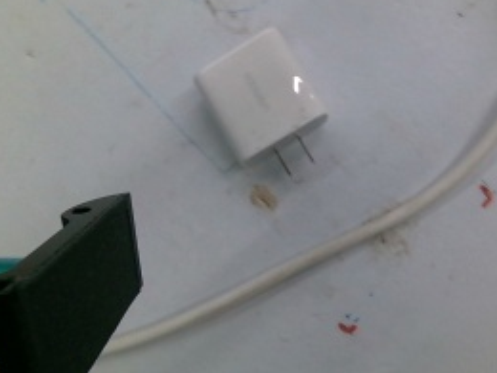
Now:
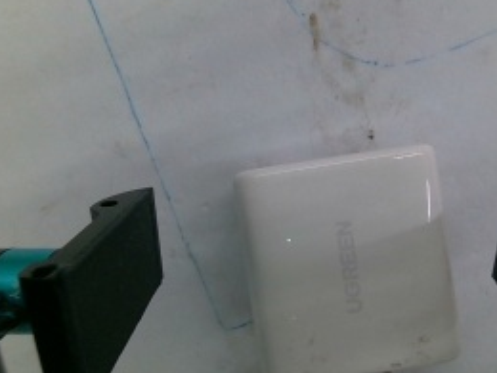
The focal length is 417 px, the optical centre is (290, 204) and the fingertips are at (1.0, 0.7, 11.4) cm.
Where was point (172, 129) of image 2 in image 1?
[160, 83]
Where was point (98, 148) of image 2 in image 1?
[124, 108]
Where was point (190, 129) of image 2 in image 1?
[168, 79]
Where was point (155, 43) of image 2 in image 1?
[136, 45]
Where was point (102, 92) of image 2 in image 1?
[118, 80]
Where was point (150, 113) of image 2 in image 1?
[146, 80]
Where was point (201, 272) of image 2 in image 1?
[199, 147]
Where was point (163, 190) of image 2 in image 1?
[165, 114]
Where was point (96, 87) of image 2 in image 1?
[115, 79]
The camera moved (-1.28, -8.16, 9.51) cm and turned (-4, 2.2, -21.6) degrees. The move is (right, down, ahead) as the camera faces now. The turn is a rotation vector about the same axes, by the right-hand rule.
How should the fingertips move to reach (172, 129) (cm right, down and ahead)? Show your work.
Same point in image 1: (160, 83)
Lens distortion: small
With the camera's turn undone = (160, 83) rotated by (4, -2.2, 21.6) degrees = (200, 6)
Shift in y = 6 − 129 = -123 px
Pixels from centre = 6 − 204 = -198 px
Depth = (focal length × move down − pixels from centre × move ahead) ÷ shift = (417 × (-8.16) − (-198) × 9.51) ÷ (-123) = (-3402.72 − (-1882.98)) ÷ (-123) = -1519.74 ÷ (-123) = 12.4 cm
Right of the camera = (x − centre x) × depth ÷ focal length = (172 − 290) × 12.4 ÷ 417 = -3.5 cm
Down from the camera = (y − centre y) × depth ÷ focal length = (129 − 204) × 12.4 ÷ 417 = -2.2 cm
Offset = (right, down, depth) − fingertips = (-3.5, -2.2, 12.4) − (1.0, 0.7, 11.4) = (-4.5, -2.9, 1.0) cm
Would closing now pinch that exact spot? no
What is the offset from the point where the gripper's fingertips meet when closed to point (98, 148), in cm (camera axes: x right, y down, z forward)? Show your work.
Same point in image 1: (124, 108)
Lens distortion: small
With the camera's turn undone = (124, 108) rotated by (4, -2.2, 21.6) degrees = (156, 16)
Shift in y = 16 − 148 = -132 px
Pixels from centre = 16 − 204 = -188 px
Depth = (focal length × move down − pixels from centre × move ahead) ÷ shift = (417 × (-8.16) − (-188) × 9.51) ÷ (-132) = (-3402.72 − (-1787.88)) ÷ (-132) = -1614.84 ÷ (-132) = 12.2 cm
Right of the camera = (x − centre x) × depth ÷ focal length = (98 − 290) × 12.2 ÷ 417 = -5.6 cm
Down from the camera = (y − centre y) × depth ÷ focal length = (148 − 204) × 12.2 ÷ 417 = -1.6 cm
Offset = (right, down, depth) − fingertips = (-5.6, -1.6, 12.2) − (1.0, 0.7, 11.4) = (-6.6, -2.3, 0.8) cm
Would closing now pinch that exact spot? no
